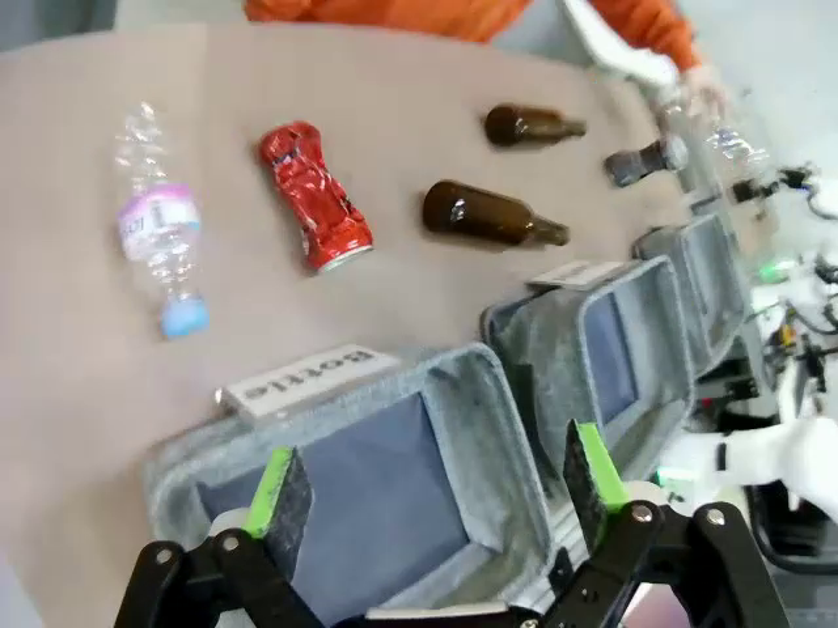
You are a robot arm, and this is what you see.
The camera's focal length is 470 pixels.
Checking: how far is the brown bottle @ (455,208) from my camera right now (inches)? About 16.9 in from the camera.
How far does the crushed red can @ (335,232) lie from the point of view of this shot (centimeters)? Looks like 35.7 cm.
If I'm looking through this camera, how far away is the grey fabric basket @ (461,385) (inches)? Close to 16.4 in.
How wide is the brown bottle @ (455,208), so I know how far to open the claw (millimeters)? Maybe 45 mm.
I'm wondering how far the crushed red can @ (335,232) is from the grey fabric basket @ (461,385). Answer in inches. My estimate is 6.8 in.
